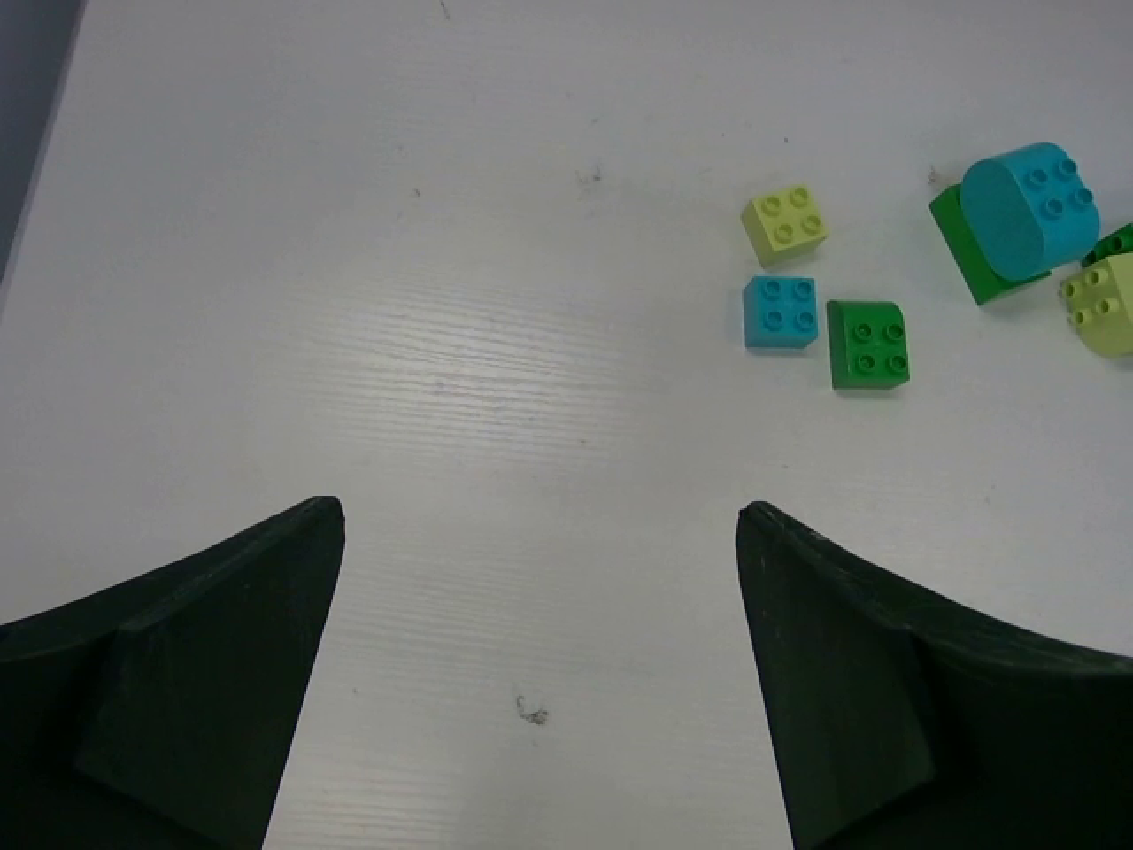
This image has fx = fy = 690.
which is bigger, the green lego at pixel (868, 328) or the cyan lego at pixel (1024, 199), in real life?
The cyan lego.
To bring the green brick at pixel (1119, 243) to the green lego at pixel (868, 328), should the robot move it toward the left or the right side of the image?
Left.
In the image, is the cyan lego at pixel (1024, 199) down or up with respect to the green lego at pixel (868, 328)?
Up.
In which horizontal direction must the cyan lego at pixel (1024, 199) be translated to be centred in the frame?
Left.
